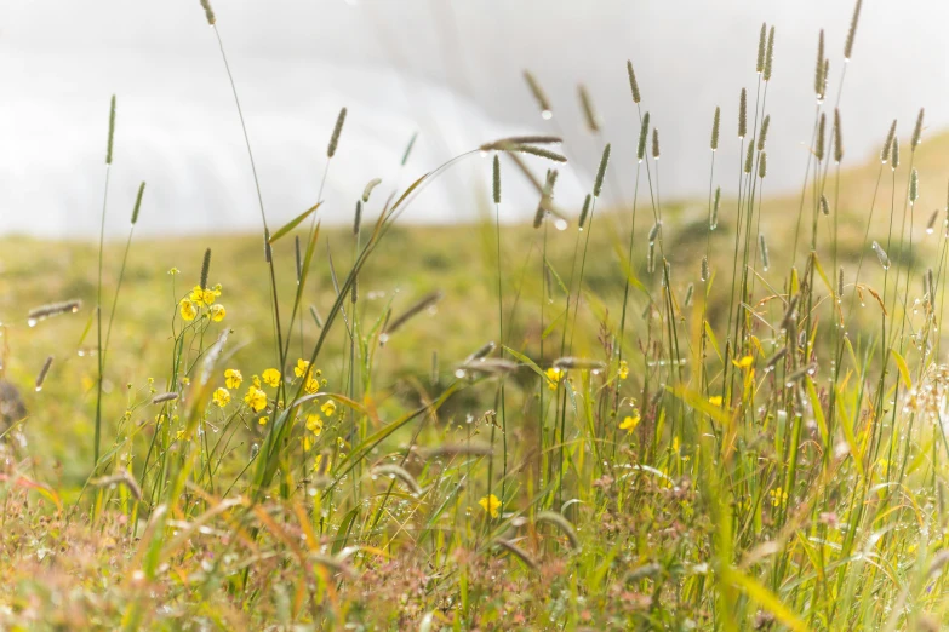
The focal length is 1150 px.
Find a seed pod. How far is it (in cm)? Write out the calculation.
Position in the image: (819, 68)
Opposite edges: (818, 99), (821, 29)
Apparent size = sqrt((821 - 818)^2 + (99 - 29)^2) = 70 px
Real size: about 4.0 cm
Distance from the camera = focal length * real size / apparent size = 1150 * 4.0 / 70 = 65.7 cm
